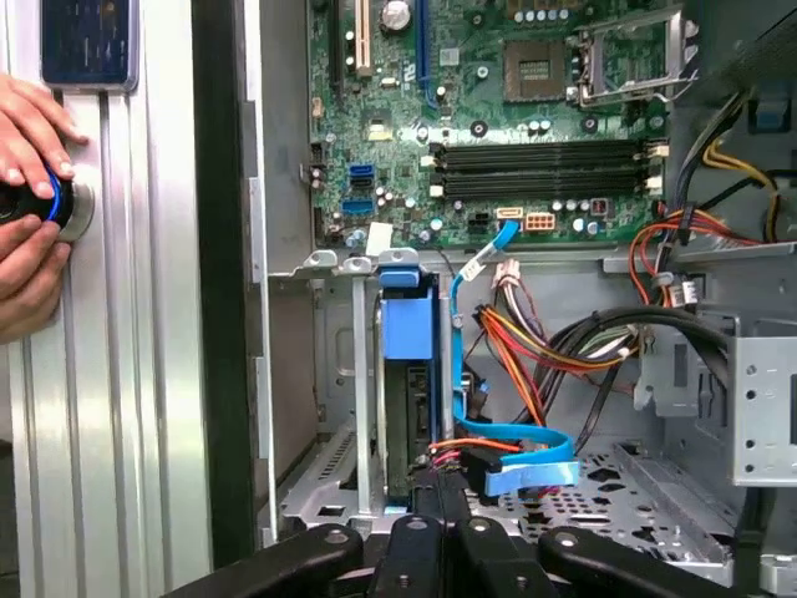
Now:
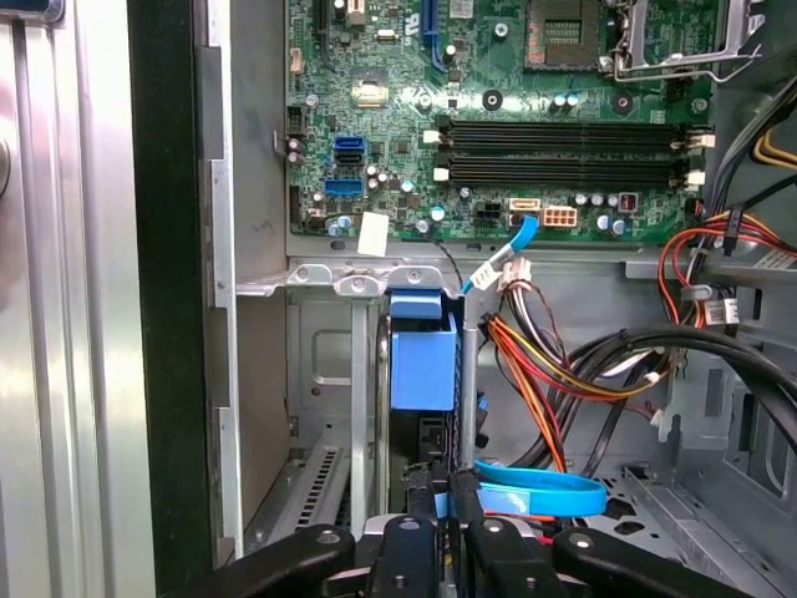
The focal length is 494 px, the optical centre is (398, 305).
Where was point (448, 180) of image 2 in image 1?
[443, 195]
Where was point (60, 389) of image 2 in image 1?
[128, 383]
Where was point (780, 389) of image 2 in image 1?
[717, 348]
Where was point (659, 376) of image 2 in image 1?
[629, 351]
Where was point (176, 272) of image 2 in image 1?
[225, 257]
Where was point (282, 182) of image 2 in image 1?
[307, 204]
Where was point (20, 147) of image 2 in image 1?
[102, 190]
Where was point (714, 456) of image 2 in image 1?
[687, 423]
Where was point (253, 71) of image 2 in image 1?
[282, 117]
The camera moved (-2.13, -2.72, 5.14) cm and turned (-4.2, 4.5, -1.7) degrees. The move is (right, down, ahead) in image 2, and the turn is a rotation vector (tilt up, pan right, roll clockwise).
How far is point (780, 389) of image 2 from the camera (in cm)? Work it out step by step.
Same point in image 1: (717, 348)
Lens distortion: small
Without the rotation = (717, 348) rotated by (4.2, -4.5, 1.7) degrees = (663, 319)
Parallax in x = 663 - 780 = -117 px
Pixels from centre = 663 - 398 = 265 px
Depth = (focal length * move right - pixels from centre * move ahead) / parallax = (494 * (-2.13) - 265 * 5.14) / (-117) = (-1052.22 - 1362.1) / (-117) = -2414.32 / (-117) = 20.6 cm
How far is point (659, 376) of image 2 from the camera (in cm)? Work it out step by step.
Same point in image 1: (629, 351)
Lens distortion: small
Without the rotation = (629, 351) rotated by (4.2, -4.5, 1.7) degrees = (582, 320)
Parallax in x = 582 - 659 = -77 px
Pixels from centre = 582 - 398 = 184 px
Depth = (focal length * move right - pixels from centre * move ahead) / parallax = (494 * (-2.13) - 184 * 5.14) / (-77) = (-1052.22 - 945.76) / (-77) = -1997.98 / (-77) = 25.9 cm
